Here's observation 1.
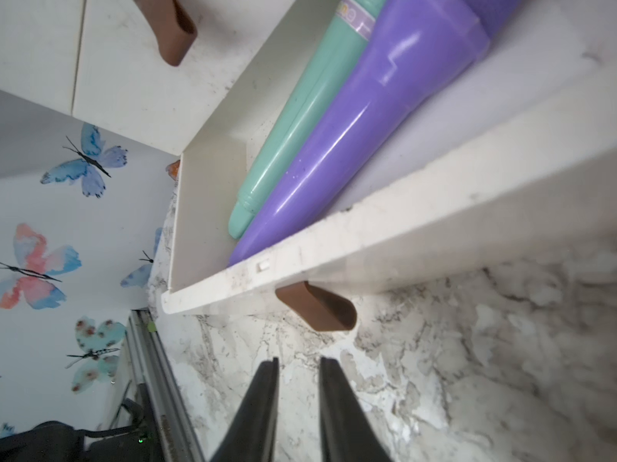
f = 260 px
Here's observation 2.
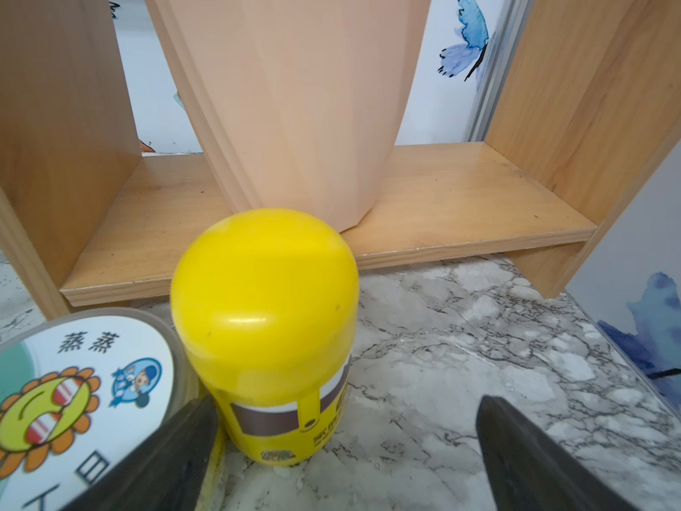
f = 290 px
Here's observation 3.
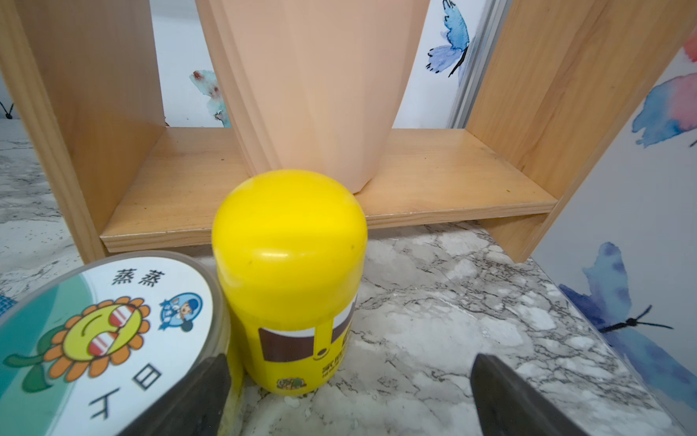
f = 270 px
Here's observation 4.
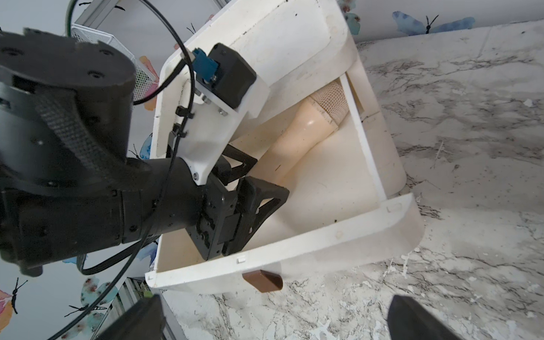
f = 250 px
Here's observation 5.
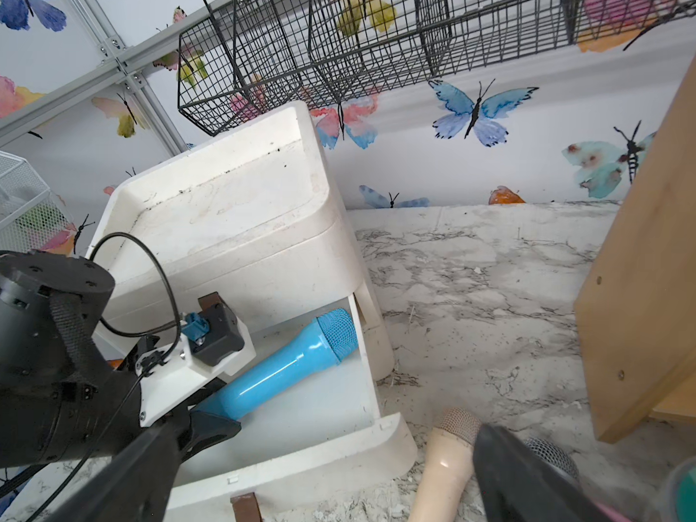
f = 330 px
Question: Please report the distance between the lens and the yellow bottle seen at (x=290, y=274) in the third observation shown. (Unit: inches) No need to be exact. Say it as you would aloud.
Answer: Four inches.

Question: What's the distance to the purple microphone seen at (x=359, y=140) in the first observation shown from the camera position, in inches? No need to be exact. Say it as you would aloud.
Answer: Five inches.

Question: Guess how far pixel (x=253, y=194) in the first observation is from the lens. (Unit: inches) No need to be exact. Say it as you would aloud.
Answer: Eight inches.

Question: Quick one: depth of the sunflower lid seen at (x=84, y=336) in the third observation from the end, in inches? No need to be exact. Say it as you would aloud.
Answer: Four inches.

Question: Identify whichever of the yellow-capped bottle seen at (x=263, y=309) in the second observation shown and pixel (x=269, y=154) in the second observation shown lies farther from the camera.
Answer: Pixel (x=269, y=154) in the second observation shown.

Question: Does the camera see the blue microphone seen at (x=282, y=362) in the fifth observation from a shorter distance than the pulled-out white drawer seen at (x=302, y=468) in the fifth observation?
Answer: No.

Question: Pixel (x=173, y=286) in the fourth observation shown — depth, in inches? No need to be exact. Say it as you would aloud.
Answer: Ten inches.

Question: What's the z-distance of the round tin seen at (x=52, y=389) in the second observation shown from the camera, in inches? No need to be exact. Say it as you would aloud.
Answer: Four inches.

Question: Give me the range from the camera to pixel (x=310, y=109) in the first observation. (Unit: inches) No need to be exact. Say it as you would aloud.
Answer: Six inches.

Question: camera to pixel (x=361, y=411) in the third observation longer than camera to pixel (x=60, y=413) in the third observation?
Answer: Yes.

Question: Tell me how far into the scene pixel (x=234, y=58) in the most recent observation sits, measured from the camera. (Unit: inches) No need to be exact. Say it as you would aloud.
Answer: Twenty inches.

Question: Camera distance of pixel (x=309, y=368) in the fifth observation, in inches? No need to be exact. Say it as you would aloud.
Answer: Eleven inches.

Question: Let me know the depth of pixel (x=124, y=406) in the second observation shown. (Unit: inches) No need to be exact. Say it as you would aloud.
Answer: Four inches.

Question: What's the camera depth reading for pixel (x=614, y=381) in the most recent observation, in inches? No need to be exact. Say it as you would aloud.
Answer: Twelve inches.

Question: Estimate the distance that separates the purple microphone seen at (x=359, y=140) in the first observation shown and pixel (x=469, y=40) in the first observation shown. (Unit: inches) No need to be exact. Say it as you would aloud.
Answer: Two inches.

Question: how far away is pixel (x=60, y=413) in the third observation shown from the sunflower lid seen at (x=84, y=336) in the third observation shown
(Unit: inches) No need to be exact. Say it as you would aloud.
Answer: One inch.

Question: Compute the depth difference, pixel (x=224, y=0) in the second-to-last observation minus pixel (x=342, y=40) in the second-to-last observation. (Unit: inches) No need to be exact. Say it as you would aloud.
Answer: Nineteen inches.

